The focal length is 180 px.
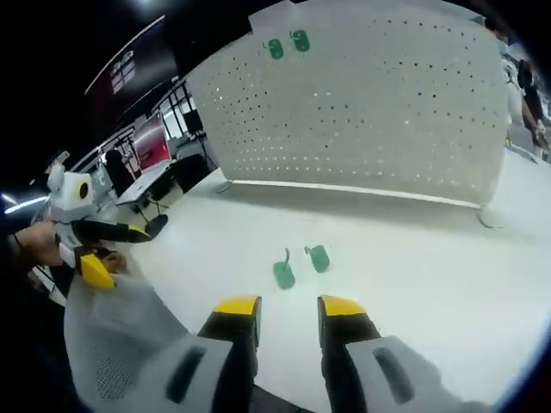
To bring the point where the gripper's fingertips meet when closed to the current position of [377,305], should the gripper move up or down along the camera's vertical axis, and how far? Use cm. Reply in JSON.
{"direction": "down", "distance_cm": 5.9}

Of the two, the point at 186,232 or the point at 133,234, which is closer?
the point at 133,234

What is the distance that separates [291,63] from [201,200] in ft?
1.481

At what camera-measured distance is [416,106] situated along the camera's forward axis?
19.8cm

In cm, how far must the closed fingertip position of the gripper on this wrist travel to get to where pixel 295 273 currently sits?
12.7

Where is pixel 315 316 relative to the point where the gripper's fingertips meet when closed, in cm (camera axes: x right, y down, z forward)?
(2.3, 7.2, 6.5)

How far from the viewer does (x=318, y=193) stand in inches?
15.54

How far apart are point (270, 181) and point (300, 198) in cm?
11.4

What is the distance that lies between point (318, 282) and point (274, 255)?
0.088 meters

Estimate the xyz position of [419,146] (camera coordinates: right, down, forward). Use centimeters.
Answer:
(22.8, -11.1, 23.7)

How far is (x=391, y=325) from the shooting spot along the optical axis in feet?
0.501

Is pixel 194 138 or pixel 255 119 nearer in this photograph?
pixel 255 119

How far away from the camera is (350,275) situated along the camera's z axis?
0.224m

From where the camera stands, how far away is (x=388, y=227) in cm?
26.9

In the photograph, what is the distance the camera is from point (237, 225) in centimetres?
37.3

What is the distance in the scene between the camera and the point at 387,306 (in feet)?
0.567

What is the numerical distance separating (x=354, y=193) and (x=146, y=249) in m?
0.558

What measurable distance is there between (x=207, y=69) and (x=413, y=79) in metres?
0.437

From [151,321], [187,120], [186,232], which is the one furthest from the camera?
[187,120]

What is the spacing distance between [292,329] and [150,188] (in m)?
0.670

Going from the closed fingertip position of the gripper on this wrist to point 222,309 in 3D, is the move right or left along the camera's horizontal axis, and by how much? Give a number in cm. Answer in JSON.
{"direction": "left", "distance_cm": 4.5}

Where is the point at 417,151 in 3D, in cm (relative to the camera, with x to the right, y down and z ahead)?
(22.8, -10.4, 24.5)

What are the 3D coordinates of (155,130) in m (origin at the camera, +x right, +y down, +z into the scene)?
(-0.574, -0.355, 0.582)

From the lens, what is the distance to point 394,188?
31.5 centimetres

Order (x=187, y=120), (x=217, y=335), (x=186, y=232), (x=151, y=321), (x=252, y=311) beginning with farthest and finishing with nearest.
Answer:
(x=187, y=120) → (x=186, y=232) → (x=151, y=321) → (x=252, y=311) → (x=217, y=335)

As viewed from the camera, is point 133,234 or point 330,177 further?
point 330,177

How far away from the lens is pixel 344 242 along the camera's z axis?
273 mm
